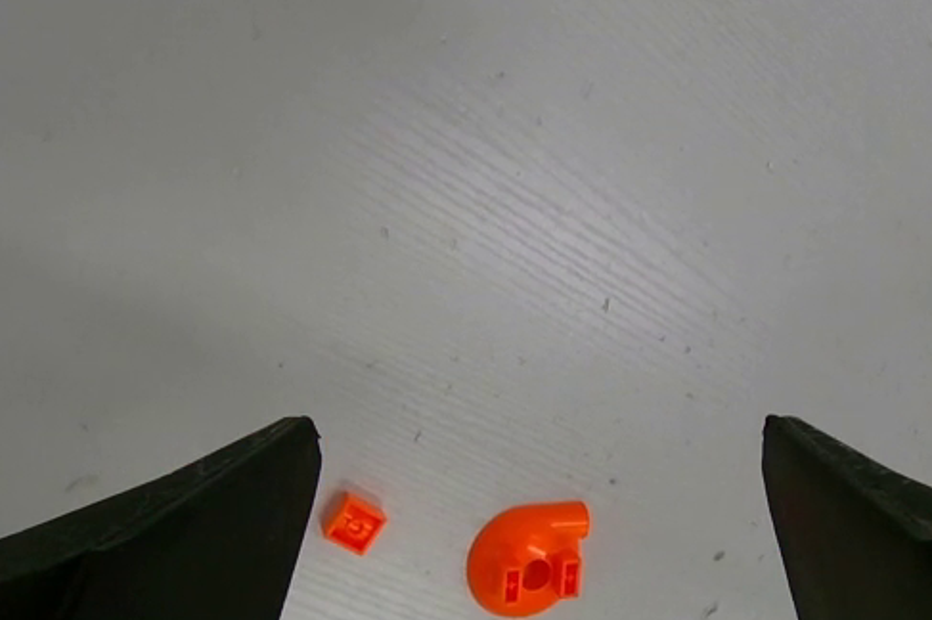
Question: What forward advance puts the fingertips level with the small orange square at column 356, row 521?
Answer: 3.6 cm in the pointing direction.

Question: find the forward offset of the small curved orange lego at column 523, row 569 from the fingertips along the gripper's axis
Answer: Estimated 3.1 cm.

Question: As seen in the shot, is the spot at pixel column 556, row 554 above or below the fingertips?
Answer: The spot at pixel column 556, row 554 appears below the fingertips in the shot.

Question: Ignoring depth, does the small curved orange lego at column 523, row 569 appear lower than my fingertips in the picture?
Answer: Yes.

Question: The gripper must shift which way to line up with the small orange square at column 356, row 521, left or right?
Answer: That's left.

